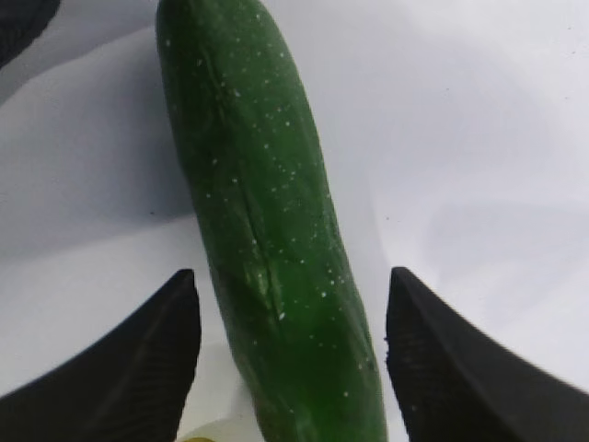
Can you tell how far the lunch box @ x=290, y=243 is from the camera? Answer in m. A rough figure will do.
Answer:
not in this picture
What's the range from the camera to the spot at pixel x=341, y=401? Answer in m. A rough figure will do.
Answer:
0.11 meters
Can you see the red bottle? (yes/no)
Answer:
no
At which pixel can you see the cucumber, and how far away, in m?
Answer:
x=263, y=229, 0.11 meters
